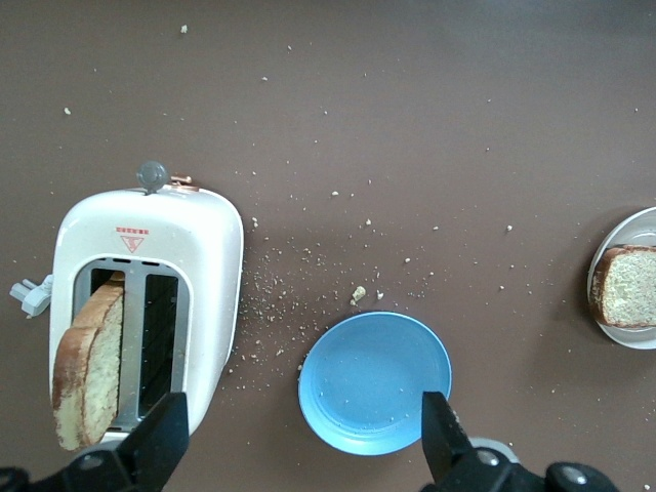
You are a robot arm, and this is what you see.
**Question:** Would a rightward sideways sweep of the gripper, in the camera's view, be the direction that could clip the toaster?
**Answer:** No.

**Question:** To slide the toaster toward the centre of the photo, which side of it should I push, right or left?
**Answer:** Left.

